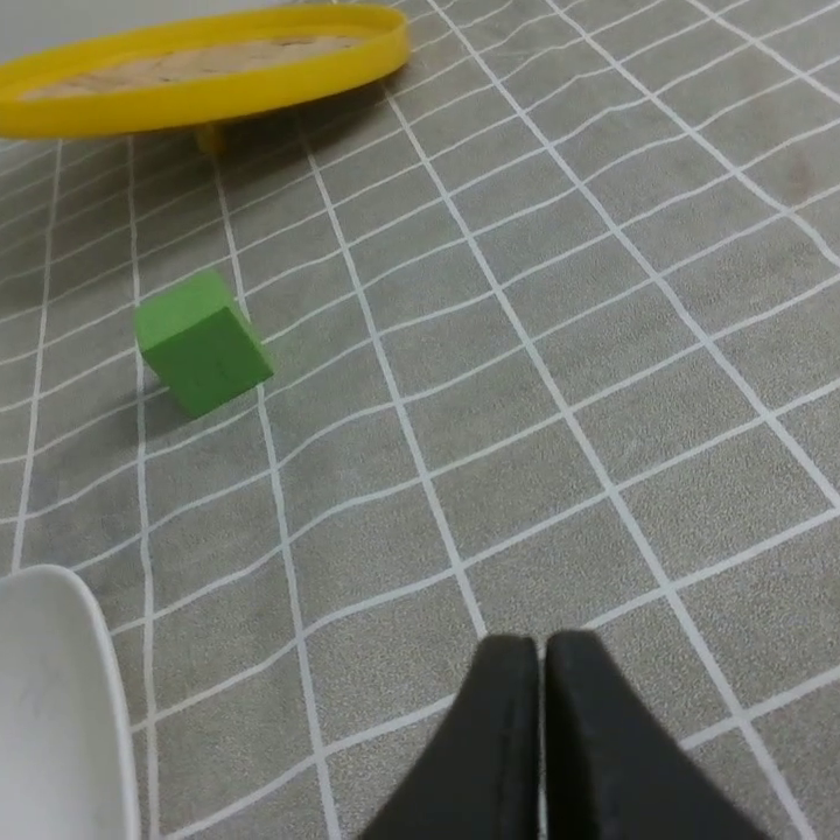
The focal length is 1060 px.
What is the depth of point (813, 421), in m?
0.290
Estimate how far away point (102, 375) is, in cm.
45.2
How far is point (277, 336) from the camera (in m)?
0.423
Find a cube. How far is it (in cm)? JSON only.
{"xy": [194, 334], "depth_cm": 38.4}
